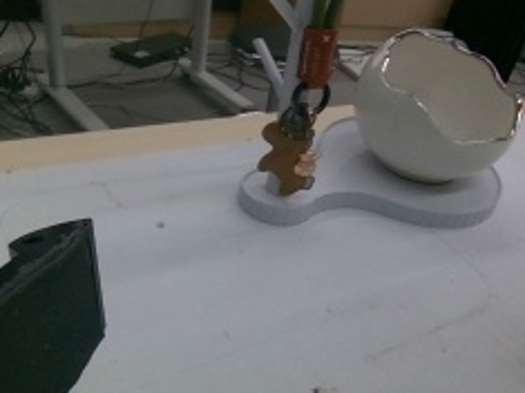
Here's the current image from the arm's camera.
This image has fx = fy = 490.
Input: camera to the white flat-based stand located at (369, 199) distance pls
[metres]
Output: 0.382
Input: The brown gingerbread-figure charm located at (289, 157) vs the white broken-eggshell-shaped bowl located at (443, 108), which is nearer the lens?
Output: brown gingerbread-figure charm
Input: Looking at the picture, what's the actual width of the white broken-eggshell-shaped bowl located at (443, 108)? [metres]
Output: 0.127
